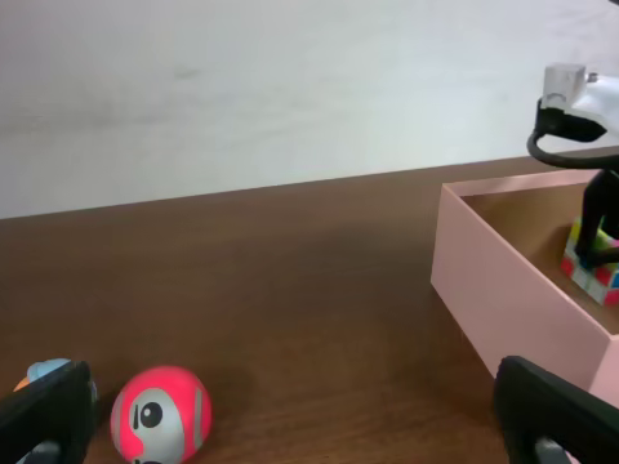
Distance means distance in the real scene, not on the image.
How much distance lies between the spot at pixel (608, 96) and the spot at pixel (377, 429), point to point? 258 millimeters
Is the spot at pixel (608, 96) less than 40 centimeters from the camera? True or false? true
